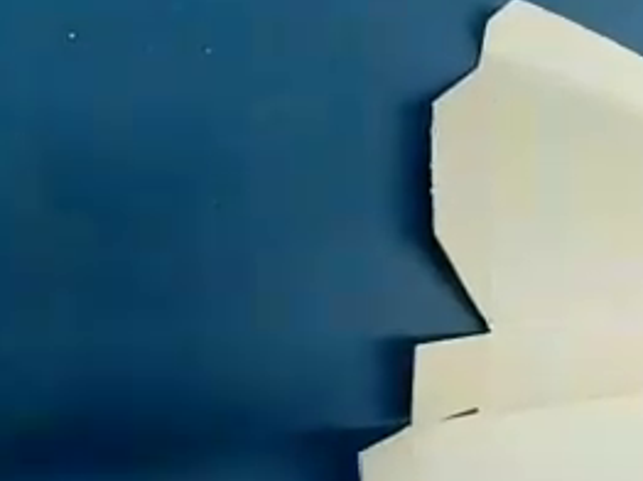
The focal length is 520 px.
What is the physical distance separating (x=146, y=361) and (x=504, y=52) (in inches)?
8.76

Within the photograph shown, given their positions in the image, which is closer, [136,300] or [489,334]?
[136,300]

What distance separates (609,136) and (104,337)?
282 millimetres

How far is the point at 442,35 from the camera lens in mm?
246

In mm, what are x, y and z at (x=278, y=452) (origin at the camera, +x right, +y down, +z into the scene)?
(-20, 81, 194)

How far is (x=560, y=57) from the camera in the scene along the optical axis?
0.261 meters

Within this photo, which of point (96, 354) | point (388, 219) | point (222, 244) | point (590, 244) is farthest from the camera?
point (590, 244)

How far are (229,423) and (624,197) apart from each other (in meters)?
0.246

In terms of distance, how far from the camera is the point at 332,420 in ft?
0.663

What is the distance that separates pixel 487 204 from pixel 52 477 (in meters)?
0.220

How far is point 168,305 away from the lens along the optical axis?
0.191 metres

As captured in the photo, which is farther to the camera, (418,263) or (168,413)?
(418,263)

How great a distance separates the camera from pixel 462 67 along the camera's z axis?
24.7 centimetres

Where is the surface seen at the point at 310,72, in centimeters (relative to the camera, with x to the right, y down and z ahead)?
(-0.9, -7.4, 22.2)

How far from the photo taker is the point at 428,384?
0.692 feet

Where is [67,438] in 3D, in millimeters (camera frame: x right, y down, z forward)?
(-102, 65, 171)

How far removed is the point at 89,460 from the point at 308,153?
14.7cm

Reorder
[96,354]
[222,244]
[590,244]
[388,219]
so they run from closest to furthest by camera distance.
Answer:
[96,354] → [222,244] → [388,219] → [590,244]

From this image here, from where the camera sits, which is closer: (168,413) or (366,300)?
(168,413)

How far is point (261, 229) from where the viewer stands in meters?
0.206

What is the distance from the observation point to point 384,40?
23.5cm

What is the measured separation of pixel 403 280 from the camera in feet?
0.724

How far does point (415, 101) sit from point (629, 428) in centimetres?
22.1
